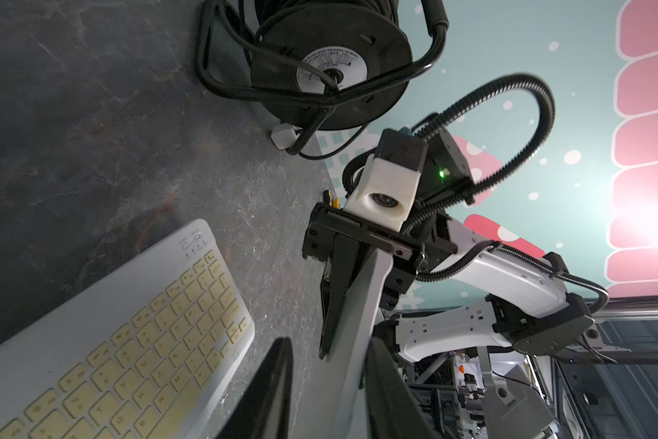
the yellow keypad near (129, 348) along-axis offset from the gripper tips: 8 centimeters
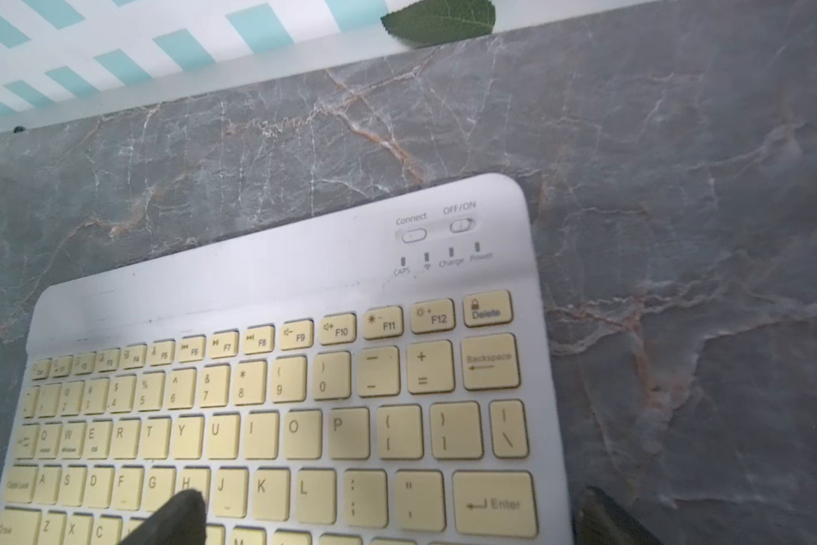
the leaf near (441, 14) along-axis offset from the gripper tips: 15 centimeters
